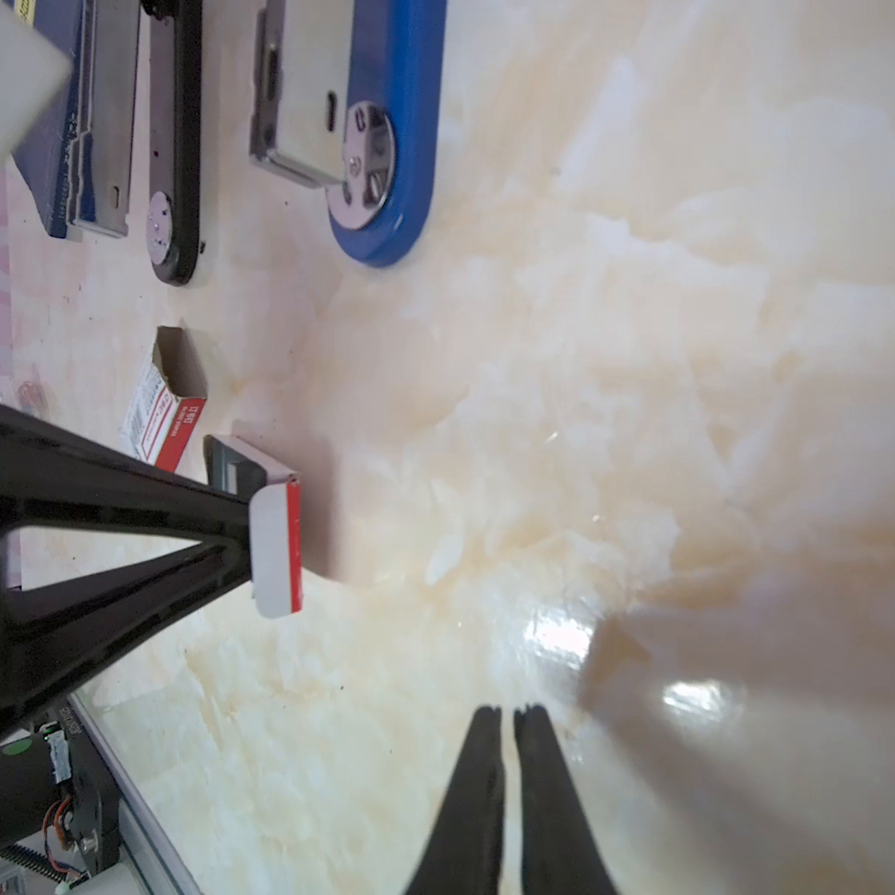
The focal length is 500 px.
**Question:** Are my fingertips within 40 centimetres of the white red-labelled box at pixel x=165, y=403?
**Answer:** Yep

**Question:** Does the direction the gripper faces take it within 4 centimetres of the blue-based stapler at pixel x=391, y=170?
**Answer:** Nope

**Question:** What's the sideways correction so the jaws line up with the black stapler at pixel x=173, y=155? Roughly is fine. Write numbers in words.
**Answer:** Left by fourteen centimetres

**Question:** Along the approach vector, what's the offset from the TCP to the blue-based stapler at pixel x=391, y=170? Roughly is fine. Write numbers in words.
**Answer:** Eight centimetres

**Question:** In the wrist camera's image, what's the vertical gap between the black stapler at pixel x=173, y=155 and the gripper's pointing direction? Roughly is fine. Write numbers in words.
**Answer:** Up by ten centimetres

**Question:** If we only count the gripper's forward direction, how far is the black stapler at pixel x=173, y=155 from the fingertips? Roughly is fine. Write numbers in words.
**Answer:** Eighteen centimetres

